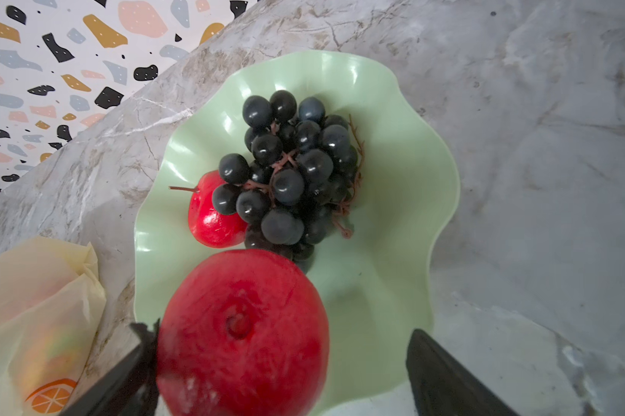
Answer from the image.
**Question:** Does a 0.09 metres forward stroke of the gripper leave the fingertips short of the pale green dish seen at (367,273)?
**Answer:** nope

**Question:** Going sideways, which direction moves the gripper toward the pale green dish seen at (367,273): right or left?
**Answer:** right

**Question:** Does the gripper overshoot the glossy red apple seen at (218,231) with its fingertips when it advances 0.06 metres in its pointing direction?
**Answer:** nope

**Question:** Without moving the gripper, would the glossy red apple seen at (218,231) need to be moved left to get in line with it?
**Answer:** nope

